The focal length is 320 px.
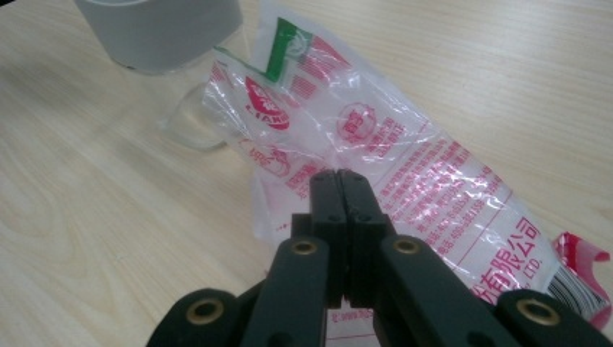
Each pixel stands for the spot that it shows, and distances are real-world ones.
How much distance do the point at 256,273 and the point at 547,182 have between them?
6.78 inches

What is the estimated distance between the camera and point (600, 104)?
212 millimetres

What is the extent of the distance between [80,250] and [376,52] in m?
0.262

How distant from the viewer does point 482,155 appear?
0.195 metres

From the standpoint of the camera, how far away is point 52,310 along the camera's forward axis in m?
0.163

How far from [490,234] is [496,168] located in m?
0.077

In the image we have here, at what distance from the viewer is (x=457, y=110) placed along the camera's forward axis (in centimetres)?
22.2

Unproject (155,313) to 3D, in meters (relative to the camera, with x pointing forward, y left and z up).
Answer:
(0.156, 0.075, -0.070)

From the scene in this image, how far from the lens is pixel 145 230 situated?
0.186 meters

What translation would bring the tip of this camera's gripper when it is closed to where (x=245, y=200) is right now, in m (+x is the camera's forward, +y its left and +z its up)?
(0.080, 0.046, -0.010)

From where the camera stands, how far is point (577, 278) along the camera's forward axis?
0.127 m

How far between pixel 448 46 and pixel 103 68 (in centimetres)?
32.3

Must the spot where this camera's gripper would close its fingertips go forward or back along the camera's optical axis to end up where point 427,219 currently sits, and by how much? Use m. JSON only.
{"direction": "forward", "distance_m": 0.025}

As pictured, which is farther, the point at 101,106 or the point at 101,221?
the point at 101,106

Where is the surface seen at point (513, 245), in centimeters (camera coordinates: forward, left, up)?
(12.7, -8.5, -2.9)

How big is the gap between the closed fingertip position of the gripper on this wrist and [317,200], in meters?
0.024

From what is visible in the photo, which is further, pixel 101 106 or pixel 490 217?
pixel 101 106

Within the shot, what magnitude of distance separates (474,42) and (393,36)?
0.068m

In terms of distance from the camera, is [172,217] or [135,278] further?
[172,217]

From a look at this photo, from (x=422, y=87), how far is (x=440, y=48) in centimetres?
5.7

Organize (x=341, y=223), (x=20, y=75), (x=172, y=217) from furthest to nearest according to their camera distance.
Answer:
(x=20, y=75) > (x=172, y=217) > (x=341, y=223)

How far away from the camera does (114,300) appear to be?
16.3cm

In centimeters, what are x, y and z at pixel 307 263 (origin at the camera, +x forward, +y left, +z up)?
(6.5, 0.0, -1.9)

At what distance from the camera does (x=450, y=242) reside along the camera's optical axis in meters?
0.129

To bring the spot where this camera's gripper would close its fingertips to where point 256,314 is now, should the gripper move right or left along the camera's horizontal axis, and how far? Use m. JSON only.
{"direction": "left", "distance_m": 0.017}

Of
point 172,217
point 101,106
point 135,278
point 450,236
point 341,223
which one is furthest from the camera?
point 101,106

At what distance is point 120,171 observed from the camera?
217 millimetres
